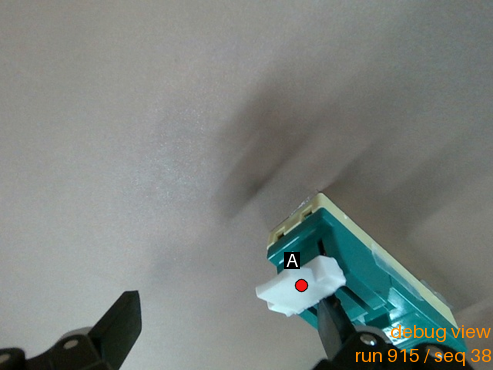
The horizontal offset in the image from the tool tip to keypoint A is three centimetres to the right.
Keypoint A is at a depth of thirteen centimetres.
